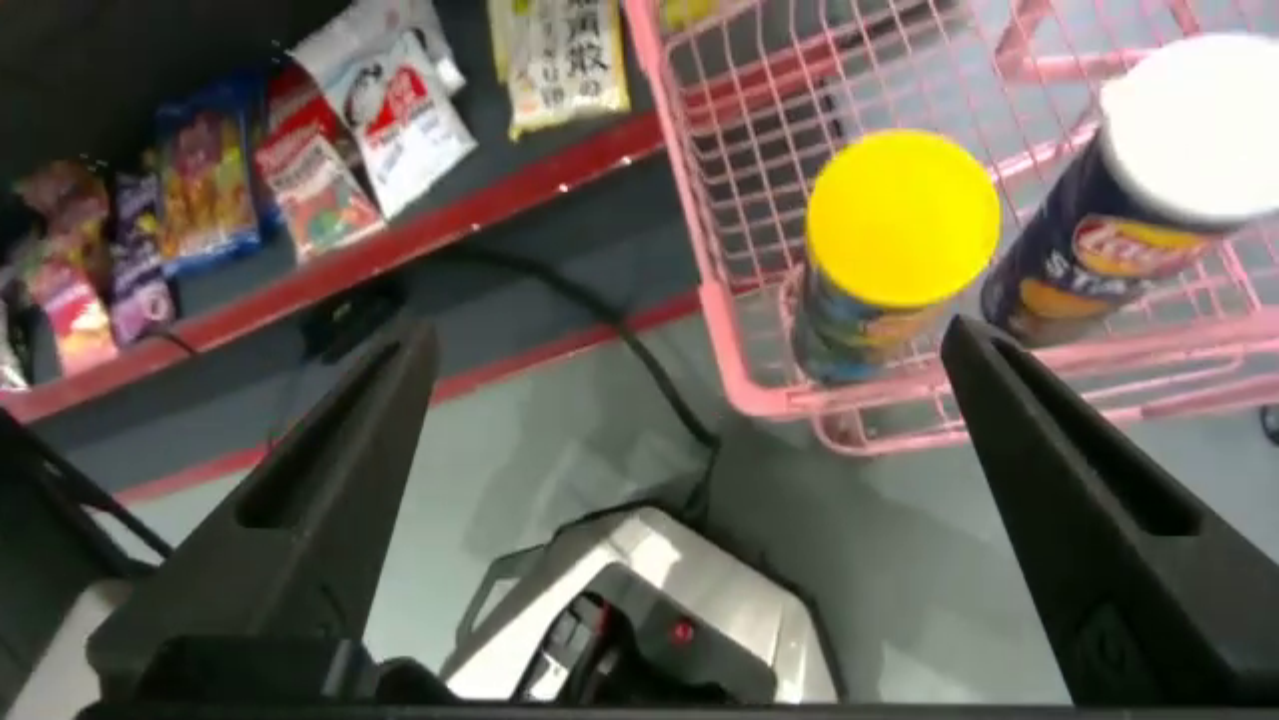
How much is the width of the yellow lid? 6.7 cm.
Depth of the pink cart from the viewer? 59.3 cm.
